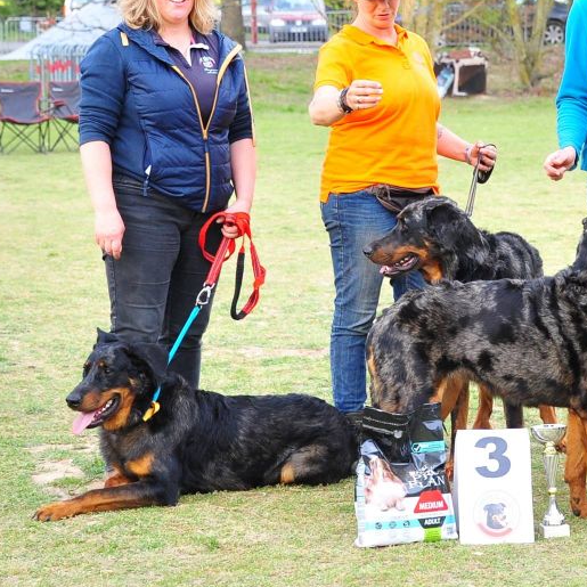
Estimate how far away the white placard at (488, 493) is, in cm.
404.3
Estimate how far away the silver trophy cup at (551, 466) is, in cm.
408.6
